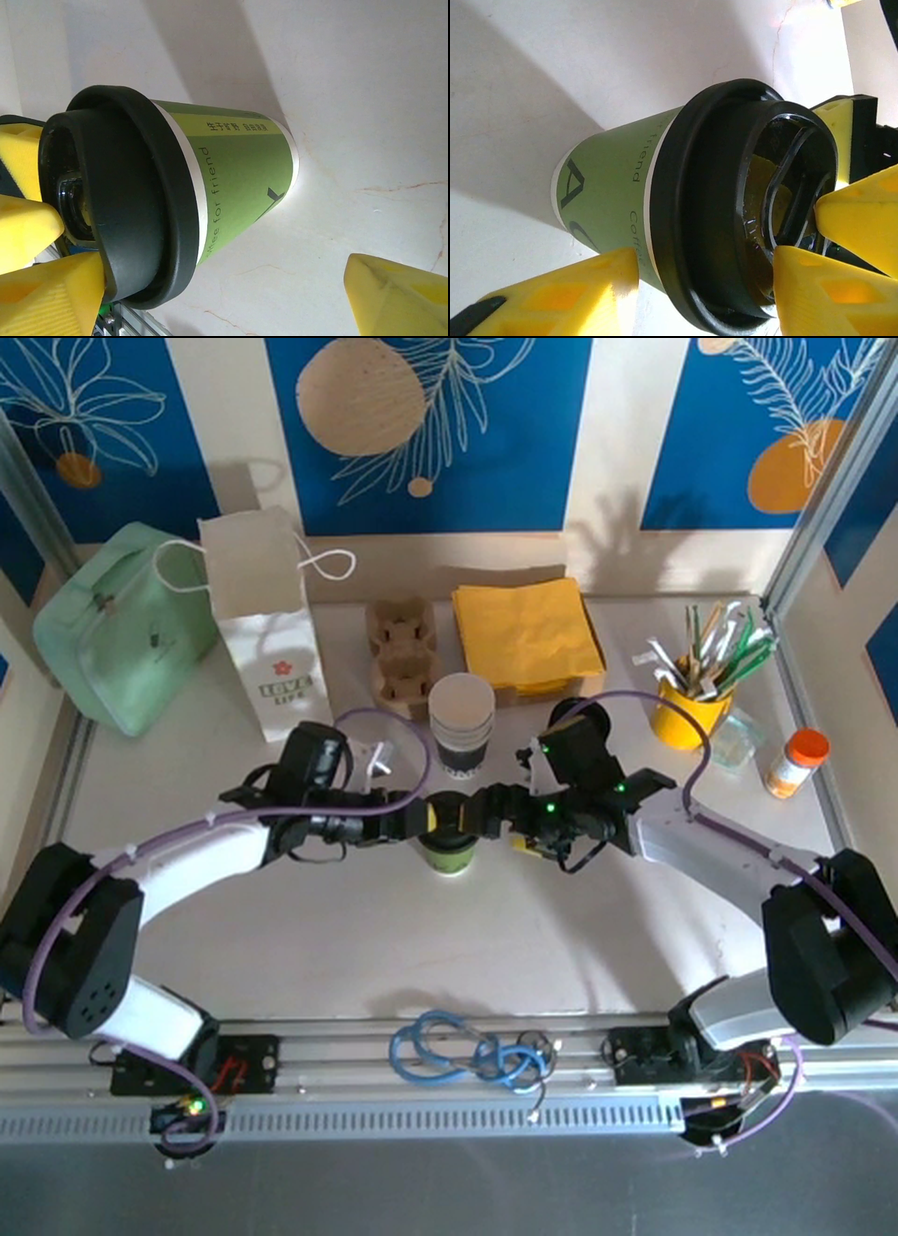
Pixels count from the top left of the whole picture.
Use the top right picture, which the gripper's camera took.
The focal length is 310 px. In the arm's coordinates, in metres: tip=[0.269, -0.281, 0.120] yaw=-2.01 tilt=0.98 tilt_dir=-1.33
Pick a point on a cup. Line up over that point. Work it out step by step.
Cup: at (620, 196)
Going straight down, the gripper lands at: (703, 262)
Offset right in the image ≈ -0.014 m
Offset up in the image ≈ 0.020 m
Image right, in the arm's axes = (cos(yaw), sin(yaw)) = (cos(-2.01), sin(-2.01)) = (-0.425, -0.905)
Image up, in the arm's axes = (-sin(yaw), cos(yaw)) = (0.905, -0.425)
Move = offset right * image right + offset up * image up = -0.014 * (-0.425, -0.905) + 0.020 * (0.905, -0.425) = (0.024, 0.004) m
New position = tip + move = (0.269, -0.281) + (0.024, 0.004) = (0.293, -0.277) m
Length of the move = sqrt(0.024^2 + 0.004^2) = 0.024 m
Already lined up (within 0.02 m)? 0.024 >= 0.02, so no
